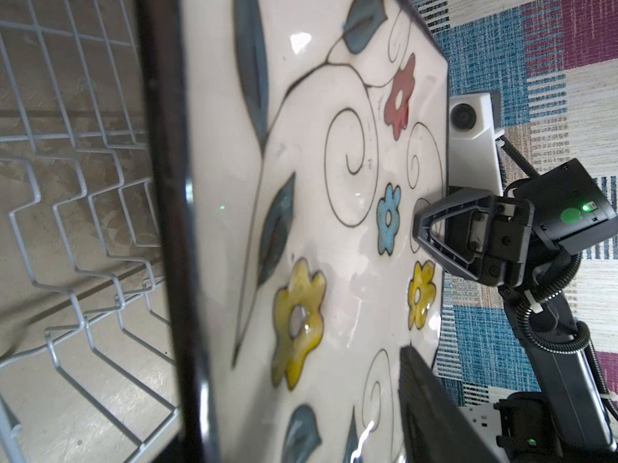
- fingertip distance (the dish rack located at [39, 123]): 30.7 cm
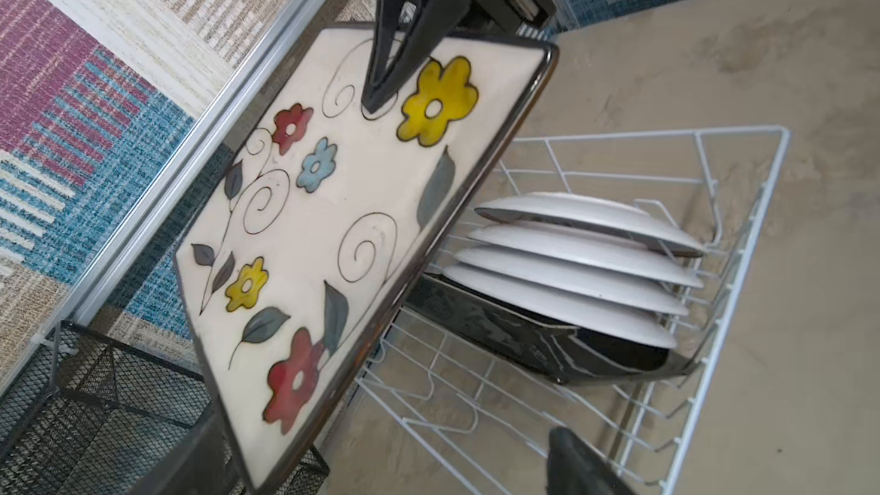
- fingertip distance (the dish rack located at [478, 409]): 41.2 cm
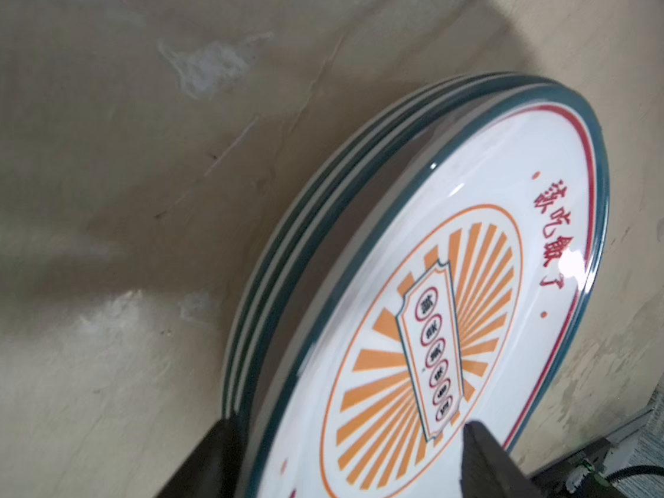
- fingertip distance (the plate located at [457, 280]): 7.8 cm
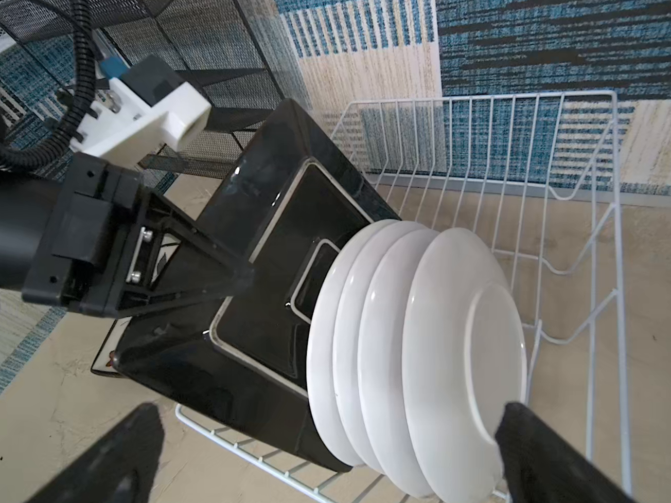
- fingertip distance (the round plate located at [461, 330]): 17.6 cm
